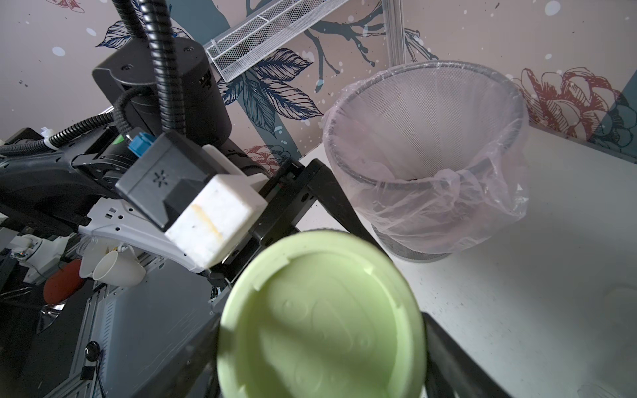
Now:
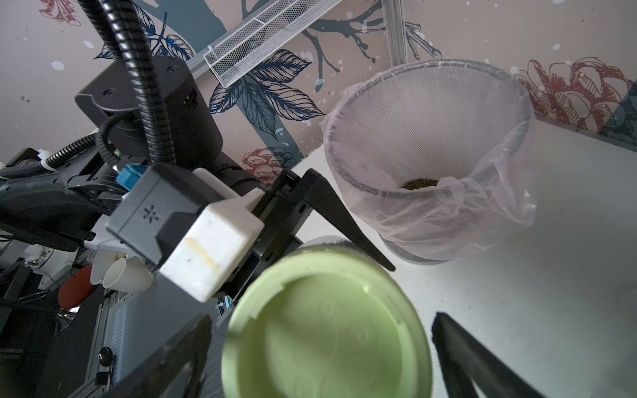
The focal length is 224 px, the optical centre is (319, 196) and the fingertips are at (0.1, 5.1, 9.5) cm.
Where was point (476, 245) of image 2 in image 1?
[470, 239]
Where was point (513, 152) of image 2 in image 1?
[507, 146]
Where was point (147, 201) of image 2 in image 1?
[157, 165]
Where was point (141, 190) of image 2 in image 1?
[152, 155]
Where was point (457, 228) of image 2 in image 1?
[451, 222]
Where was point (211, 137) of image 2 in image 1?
[221, 121]
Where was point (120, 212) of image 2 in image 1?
[131, 174]
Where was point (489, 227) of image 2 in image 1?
[483, 220]
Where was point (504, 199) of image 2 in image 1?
[498, 192]
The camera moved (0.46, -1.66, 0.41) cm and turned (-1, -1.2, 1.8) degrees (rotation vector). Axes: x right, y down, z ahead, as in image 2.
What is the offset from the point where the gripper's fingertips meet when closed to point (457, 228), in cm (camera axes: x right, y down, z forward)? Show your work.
In image 1: (451, 222)
Lens distortion: small
Without the rotation = (451, 222) rotated by (1, 1.2, -1.8) degrees = (458, 214)
Disparity in y = 214 - 228 = -14 px
Pixels from centre = 214 - 196 = 18 px
Depth = (focal length * move down - pixels from centre * move ahead) / disparity = (224 * (-1.66) - 18 * 0.41) / (-14) = (-371.84 - 7.38) / (-14) = -379.22 / (-14) = 27.1 cm
Right of the camera: about 16.7 cm
Down from the camera: about 3.6 cm
From the fingertips = (right, down, depth) - fingertips = (16.7, 3.6, 27.1) - (0.1, 5.1, 9.5) = (16.6, -1.5, 17.6) cm
Between the fingers? no
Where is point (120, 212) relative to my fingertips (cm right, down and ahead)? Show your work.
In image 1: (131, 174)
Lens distortion: small, but non-square pixels can throw off triangulation
Depth: about 8.3 cm
Right of the camera = (x - centre x) * depth / focal length = (120 - 319) * 8.3 / 224 = -7.4 cm
Down from the camera = (y - centre y) * depth / focal length = (212 - 196) * 8.3 / 224 = 0.6 cm
From the fingertips = (right, down, depth) - fingertips = (-7.4, 0.6, 8.3) - (0.1, 5.1, 9.5) = (-7.5, -4.5, -1.2) cm
Between the fingers? no
